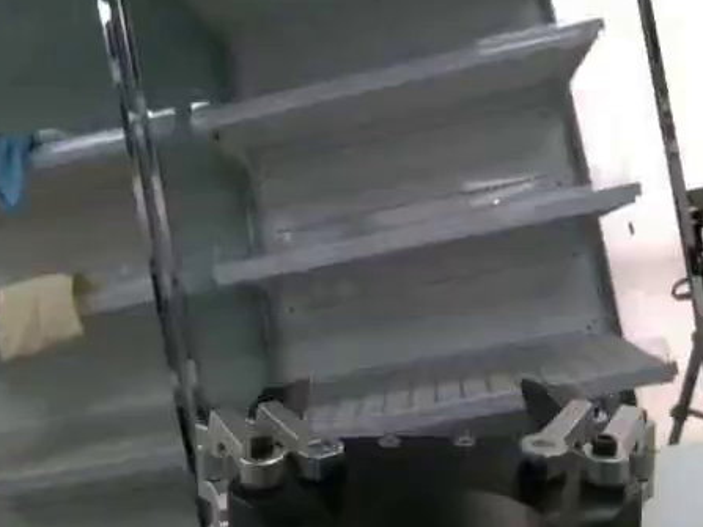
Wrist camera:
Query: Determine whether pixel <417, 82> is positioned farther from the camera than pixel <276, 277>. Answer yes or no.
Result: No.
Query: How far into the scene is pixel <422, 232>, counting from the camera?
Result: Approximately 1.04 metres.
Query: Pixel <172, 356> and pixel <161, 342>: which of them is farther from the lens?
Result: Pixel <161, 342>.
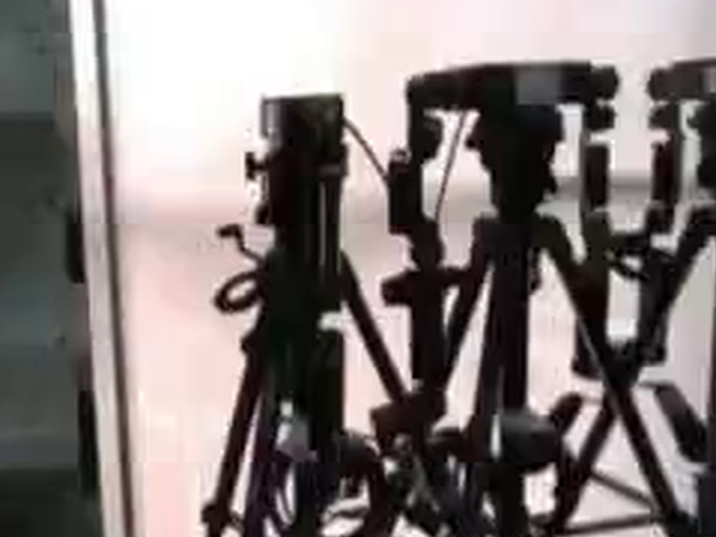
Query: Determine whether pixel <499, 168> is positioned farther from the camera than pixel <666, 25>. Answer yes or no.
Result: No.
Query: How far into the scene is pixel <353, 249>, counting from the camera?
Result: Approximately 1.51 metres.
